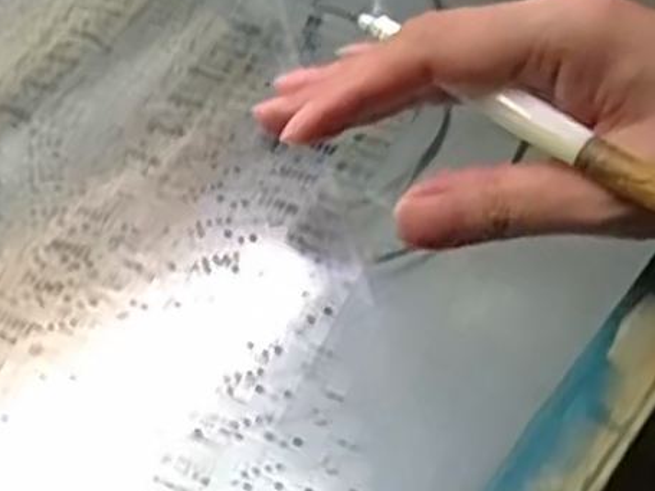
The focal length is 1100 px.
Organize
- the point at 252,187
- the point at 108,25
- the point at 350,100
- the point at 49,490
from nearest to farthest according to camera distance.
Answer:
the point at 49,490 < the point at 350,100 < the point at 252,187 < the point at 108,25

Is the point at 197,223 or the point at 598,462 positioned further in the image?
the point at 197,223

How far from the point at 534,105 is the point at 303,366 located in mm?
88

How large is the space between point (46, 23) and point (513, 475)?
0.21m

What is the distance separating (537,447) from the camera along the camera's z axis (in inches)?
10.51

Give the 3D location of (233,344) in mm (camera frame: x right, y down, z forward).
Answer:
(-23, 25, 277)

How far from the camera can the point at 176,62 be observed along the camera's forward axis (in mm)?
344

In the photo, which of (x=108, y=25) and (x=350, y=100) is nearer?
(x=350, y=100)

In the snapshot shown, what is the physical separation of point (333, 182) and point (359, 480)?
0.308 ft

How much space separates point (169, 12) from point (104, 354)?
13.3cm

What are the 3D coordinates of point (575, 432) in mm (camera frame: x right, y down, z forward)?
(61, 46, 270)

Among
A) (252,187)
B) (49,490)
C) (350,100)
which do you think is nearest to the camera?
(49,490)

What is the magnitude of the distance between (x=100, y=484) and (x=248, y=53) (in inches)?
5.93

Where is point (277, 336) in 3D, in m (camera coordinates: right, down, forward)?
(-0.013, 0.023, 0.279)

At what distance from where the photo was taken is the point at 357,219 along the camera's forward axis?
0.30 meters

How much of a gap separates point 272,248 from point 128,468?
71 mm

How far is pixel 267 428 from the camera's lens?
0.862ft

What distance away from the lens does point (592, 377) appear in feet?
0.92

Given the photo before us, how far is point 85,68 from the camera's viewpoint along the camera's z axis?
0.34 m

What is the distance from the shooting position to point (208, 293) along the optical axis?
11.30 inches

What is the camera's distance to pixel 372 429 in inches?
10.40

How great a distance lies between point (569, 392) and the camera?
27.7 centimetres

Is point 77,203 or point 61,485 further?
point 77,203
